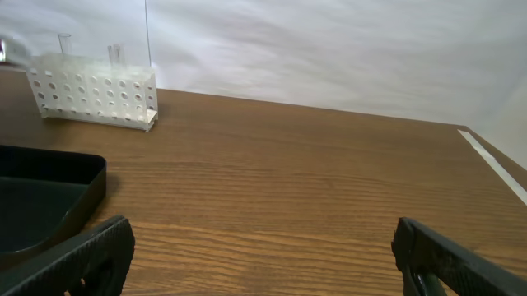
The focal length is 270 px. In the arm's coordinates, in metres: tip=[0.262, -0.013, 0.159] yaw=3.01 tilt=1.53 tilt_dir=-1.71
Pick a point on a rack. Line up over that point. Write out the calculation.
Rack: at (94, 94)
Where the gripper would land: below the image
Error right in the image ≈ -0.257 m
Error up in the image ≈ 0.331 m
Image right, in the arm's axes = (cos(yaw), sin(yaw)) = (cos(3.01), sin(3.01)) = (-0.991, 0.131)
Image up, in the arm's axes = (-sin(yaw), cos(yaw)) = (-0.131, -0.991)
Move = error right * image right + error up * image up = -0.257 * (-0.991, 0.131) + 0.331 * (-0.131, -0.991) = (0.211, -0.362) m
Goal = tip + move = (0.262, -0.013) + (0.211, -0.362) = (0.473, -0.375) m
Distance to move = sqrt(0.211^2 + (-0.362)^2) = 0.419 m
Lined up to begin with (within 0.02 m)? 0.419 >= 0.02, so no
